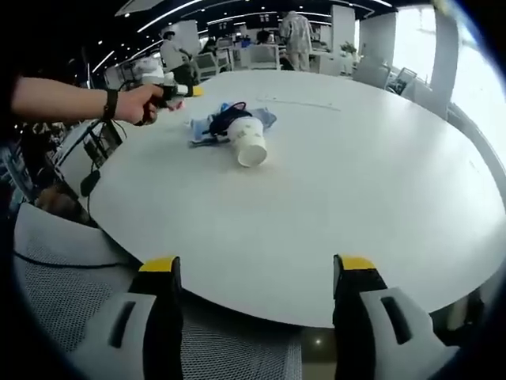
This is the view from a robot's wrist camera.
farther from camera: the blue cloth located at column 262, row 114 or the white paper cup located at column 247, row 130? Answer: blue cloth
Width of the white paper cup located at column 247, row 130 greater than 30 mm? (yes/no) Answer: yes
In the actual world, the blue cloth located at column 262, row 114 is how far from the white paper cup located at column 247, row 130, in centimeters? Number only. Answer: 15.0
